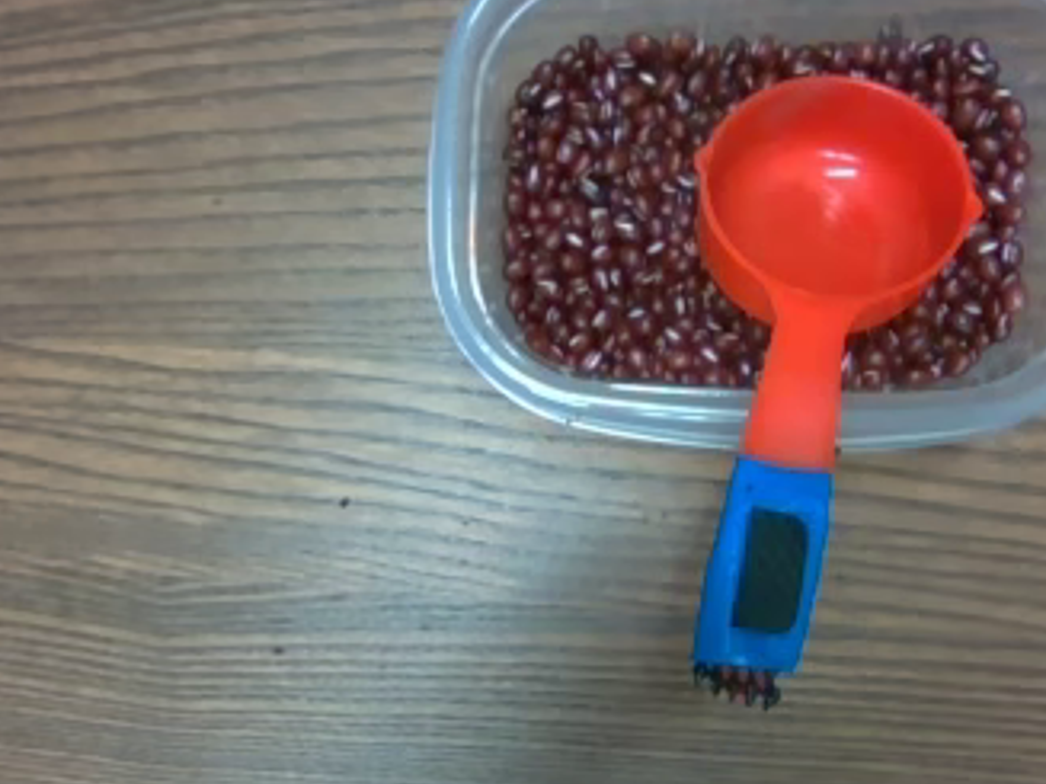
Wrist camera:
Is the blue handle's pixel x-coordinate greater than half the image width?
yes
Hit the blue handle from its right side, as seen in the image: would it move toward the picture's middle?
yes
